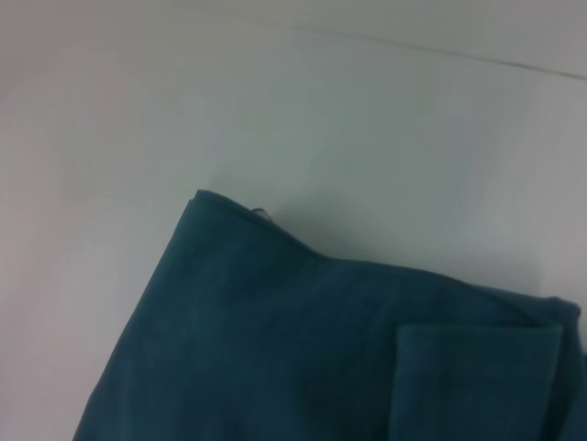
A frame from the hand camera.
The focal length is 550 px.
From this vantage point, how far off is the surface at [378, 325]?
22.8 cm
From this vantage point, how far off is the surface at [433, 151]?
33.7 cm
From this vantage point, how far off is the surface at [245, 33]?
44.8 cm
From this vantage point, how far off is the surface at [459, 415]?
20.3 cm
From this vantage point, how far off is the surface at [408, 98]?
36.2 cm
From this vantage point, how far off is the surface at [514, 359]?
20.6 cm
Measure the surface at [514, 359] to the surface at [378, 325], straight line.
5.2 cm
